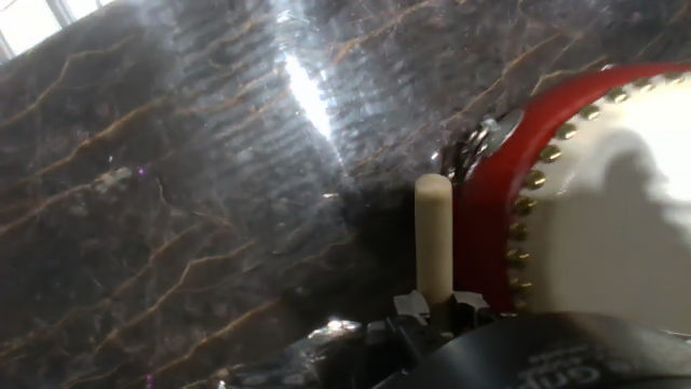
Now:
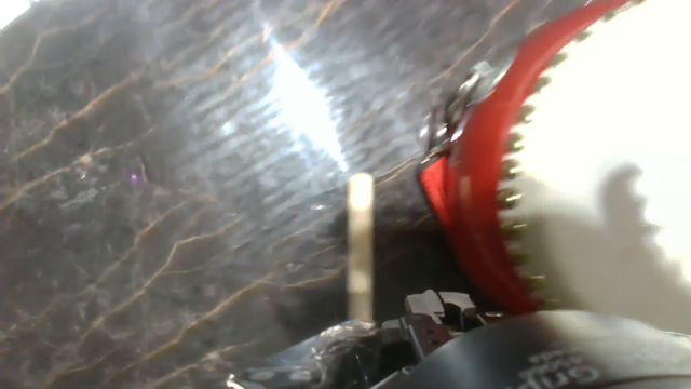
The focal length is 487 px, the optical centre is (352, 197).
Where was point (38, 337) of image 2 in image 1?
[53, 344]
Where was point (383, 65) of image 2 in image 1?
[397, 105]
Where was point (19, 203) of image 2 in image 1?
[41, 216]
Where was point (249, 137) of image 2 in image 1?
[264, 166]
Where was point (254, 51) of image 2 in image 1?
[272, 85]
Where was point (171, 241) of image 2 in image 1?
[185, 260]
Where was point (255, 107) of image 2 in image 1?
[271, 137]
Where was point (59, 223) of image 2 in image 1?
[79, 238]
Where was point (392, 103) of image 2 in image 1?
[403, 141]
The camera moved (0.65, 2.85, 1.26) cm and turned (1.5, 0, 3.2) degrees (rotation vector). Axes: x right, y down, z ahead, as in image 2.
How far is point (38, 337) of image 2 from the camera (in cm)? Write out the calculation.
Match in image 1: (53, 344)
Lens distortion: small
With the camera's turn undone = (53, 344) rotated by (-1.5, 0, -3.2) degrees = (59, 375)
Parallax in y = 375 - 337 = 38 px
Pixels from centre = 375 - 197 = 178 px
Depth = (focal length * move down - pixels from centre * move ahead) / parallax = (487 * 2.85 - 178 * 1.26) / 38 = (1387.95 - 224.28) / 38 = 1163.67 / 38 = 30.6 cm
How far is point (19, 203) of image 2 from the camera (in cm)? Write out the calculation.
Match in image 1: (41, 216)
Lens distortion: small
With the camera's turn undone = (41, 216) rotated by (-1.5, 0, -3.2) degrees = (42, 246)
Parallax in y = 246 - 203 = 43 px
Pixels from centre = 246 - 197 = 49 px
Depth = (focal length * move down - pixels from centre * move ahead) / parallax = (487 * 2.85 - 49 * 1.26) / 43 = (1387.95 - 61.74) / 43 = 1326.21 / 43 = 30.8 cm
